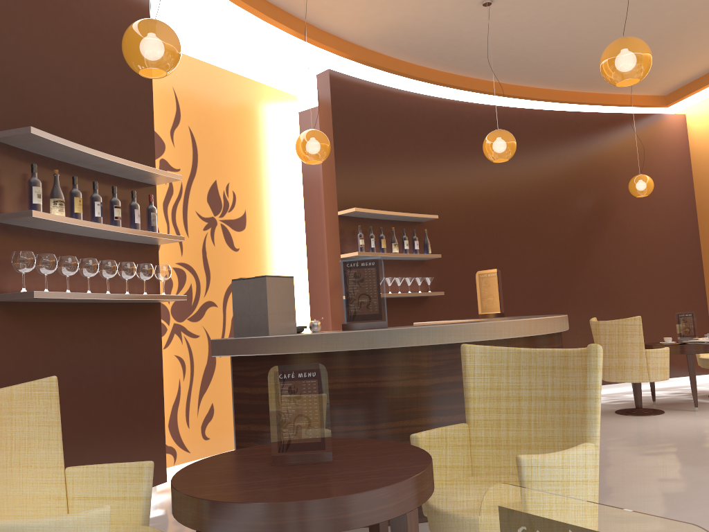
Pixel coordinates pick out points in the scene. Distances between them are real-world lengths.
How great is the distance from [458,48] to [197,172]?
308 cm

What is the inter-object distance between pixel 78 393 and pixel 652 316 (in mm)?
7386

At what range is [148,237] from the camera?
4111 mm

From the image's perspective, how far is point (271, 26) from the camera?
5622 mm

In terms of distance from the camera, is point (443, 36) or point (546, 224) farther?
point (546, 224)

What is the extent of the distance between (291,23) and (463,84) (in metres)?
2.56

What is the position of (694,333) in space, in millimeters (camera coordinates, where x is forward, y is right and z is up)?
(6788, 3755, -746)

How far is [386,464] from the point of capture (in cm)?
201

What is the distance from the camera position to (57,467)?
2260mm

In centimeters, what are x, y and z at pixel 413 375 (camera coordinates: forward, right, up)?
(325, 31, -58)

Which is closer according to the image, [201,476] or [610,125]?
[201,476]

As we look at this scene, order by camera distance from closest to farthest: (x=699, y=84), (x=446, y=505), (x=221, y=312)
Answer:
(x=446, y=505) < (x=221, y=312) < (x=699, y=84)

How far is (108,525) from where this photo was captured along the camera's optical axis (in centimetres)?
172

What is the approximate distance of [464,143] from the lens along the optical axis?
7.64 meters

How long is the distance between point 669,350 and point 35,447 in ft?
20.3

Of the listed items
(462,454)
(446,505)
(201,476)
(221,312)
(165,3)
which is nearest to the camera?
(201,476)

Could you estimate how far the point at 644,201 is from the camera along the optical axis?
8.53 m

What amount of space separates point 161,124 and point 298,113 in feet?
8.05

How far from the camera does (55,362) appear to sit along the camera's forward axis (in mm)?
3580

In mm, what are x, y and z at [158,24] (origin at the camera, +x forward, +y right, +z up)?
(3112, -995, 1223)

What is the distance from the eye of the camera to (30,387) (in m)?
2.26

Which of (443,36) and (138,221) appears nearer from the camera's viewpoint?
(138,221)

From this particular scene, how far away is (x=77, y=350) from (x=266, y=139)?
356 centimetres
